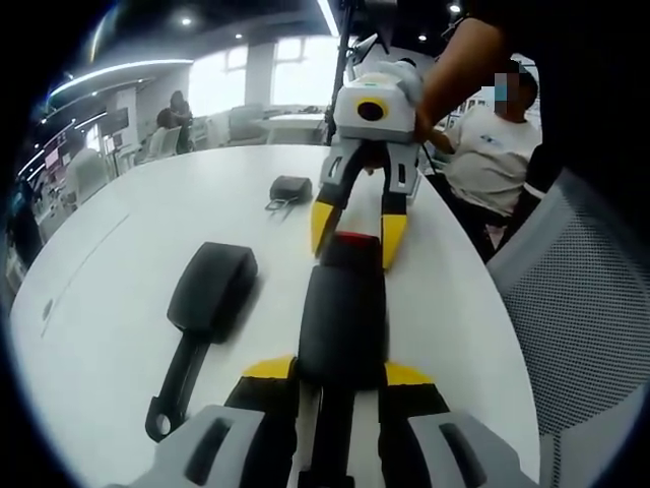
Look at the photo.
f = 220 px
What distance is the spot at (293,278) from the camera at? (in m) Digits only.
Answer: 0.18
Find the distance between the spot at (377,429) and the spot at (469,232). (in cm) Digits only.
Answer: 76
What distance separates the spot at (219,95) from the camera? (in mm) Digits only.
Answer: 2968
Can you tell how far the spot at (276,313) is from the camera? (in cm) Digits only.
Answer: 15
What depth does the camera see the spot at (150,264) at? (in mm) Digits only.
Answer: 169
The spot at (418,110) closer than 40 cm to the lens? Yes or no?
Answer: yes
